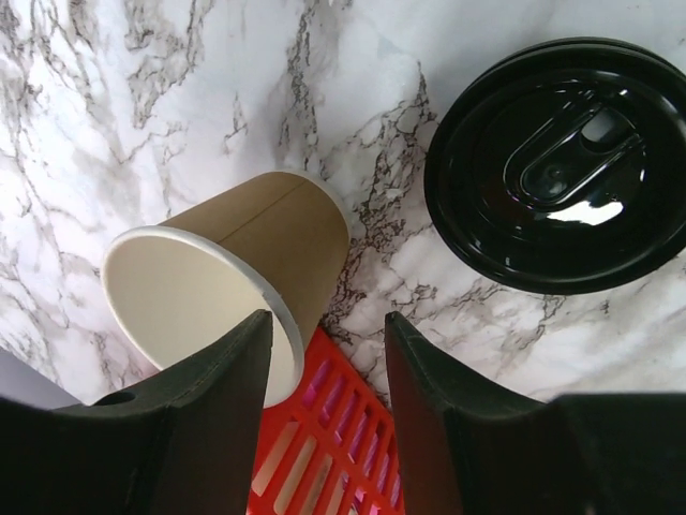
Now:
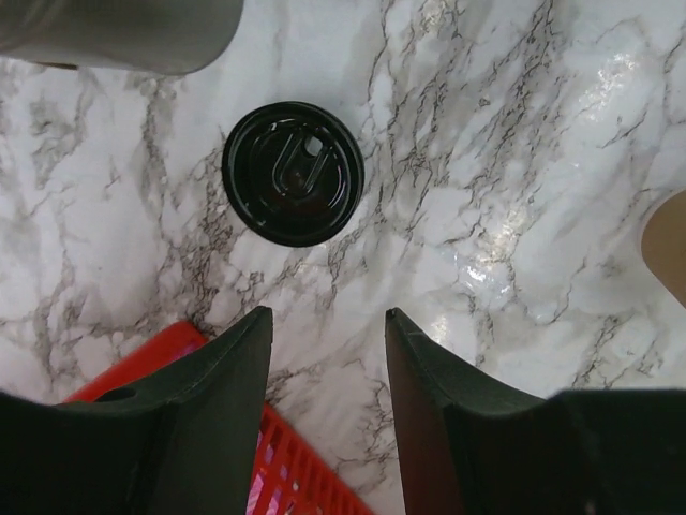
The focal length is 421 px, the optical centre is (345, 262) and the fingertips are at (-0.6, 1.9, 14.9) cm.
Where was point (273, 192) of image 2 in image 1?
[501, 193]
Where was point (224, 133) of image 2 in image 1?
[425, 77]
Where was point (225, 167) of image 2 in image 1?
[436, 155]
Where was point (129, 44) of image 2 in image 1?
out of view
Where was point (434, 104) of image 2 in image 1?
out of view
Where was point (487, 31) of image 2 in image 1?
out of view
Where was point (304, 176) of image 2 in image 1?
[570, 180]
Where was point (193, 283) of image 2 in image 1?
[333, 281]
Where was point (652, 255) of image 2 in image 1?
out of view
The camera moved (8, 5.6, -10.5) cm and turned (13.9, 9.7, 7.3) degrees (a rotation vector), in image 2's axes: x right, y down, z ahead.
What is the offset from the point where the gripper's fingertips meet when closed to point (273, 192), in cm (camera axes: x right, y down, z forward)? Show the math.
In image 1: (501, 193)
Lens distortion: small
Corrected for the turn = (501, 193) rotated by (-13.9, -9.7, -7.3) degrees = (419, 283)
Parallax in x = 419 - 273 = 146 px
Pixels from centre = 419 - 345 = 74 px
Depth = (focal length · move right - pixels from centre · move ahead) / parallax = (421 · 8 - 74 · (-10.5)) / 146 = (3368 - (-777)) / 146 = 4145 / 146 = 28.4 cm
Right of the camera = (x - centre x) · depth / focal length = (273 - 345) · 28.4 / 421 = -4.9 cm
Down from the camera = (y - centre y) · depth / focal length = (192 - 262) · 28.4 / 421 = -4.7 cm
From the fingertips = (right, down, depth) - fingertips = (-4.9, -4.7, 28.4) - (-0.6, 1.9, 14.9) = (-4.3, -6.6, 13.5) cm
Between the fingers? no
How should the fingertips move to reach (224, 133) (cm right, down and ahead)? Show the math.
In image 1: (425, 77)
Lens distortion: small
Corrected for the turn = (425, 77) rotated by (-13.9, -9.7, -7.3) degrees = (334, 187)
Parallax in x = 334 - 224 = 110 px
Pixels from centre = 334 - 345 = -11 px
Depth = (focal length · move right - pixels from centre · move ahead) / parallax = (421 · 8 - (-11) · (-10.5)) / 110 = (3368 - 115.5) / 110 = 3252.5 / 110 = 29.6 cm
Right of the camera = (x - centre x) · depth / focal length = (224 - 345) · 29.6 / 421 = -8.5 cm
Down from the camera = (y - centre y) · depth / focal length = (133 - 262) · 29.6 / 421 = -9.1 cm
From the fingertips = (right, down, depth) - fingertips = (-8.5, -9.1, 29.6) - (-0.6, 1.9, 14.9) = (-7.9, -11.0, 14.7) cm
Between the fingers? no
